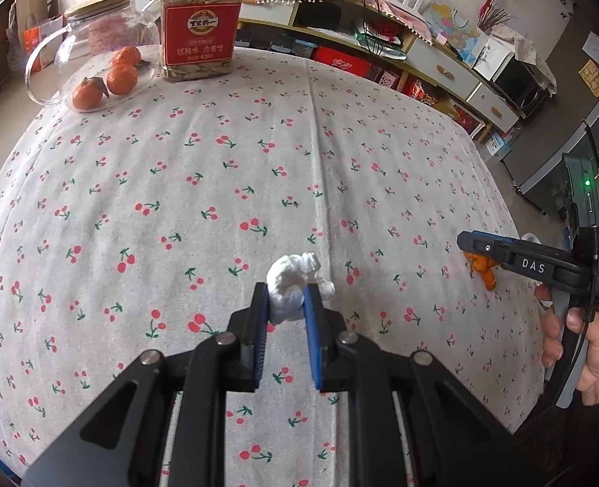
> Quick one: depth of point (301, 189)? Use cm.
19.1
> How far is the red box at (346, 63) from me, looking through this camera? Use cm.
93.3
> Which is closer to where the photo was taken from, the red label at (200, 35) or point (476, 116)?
red label at (200, 35)
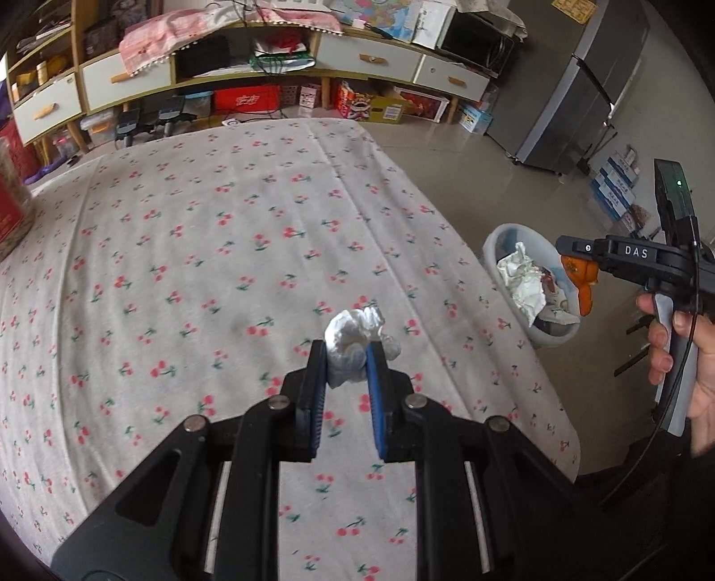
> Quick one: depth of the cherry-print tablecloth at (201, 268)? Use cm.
19.4
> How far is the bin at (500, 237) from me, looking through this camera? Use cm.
33.5
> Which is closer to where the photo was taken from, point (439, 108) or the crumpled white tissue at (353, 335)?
crumpled white tissue at (353, 335)
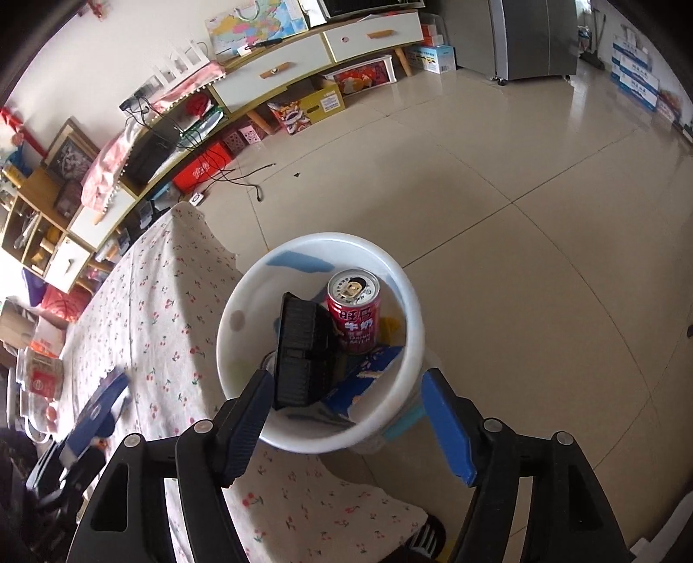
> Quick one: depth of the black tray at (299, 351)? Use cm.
23.9
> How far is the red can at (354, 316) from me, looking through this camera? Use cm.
23.9
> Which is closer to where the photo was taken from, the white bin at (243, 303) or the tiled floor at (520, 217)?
white bin
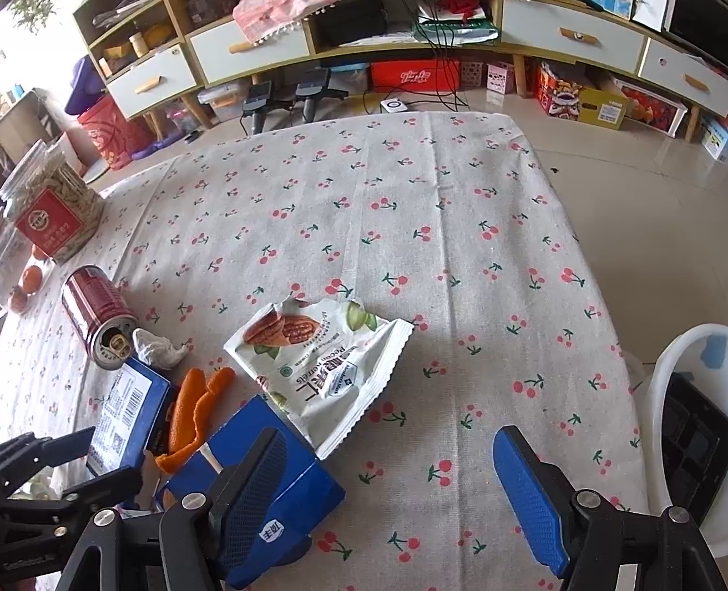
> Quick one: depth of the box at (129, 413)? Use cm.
17.0
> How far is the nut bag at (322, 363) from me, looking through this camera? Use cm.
17.9
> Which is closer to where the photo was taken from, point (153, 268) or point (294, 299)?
point (294, 299)
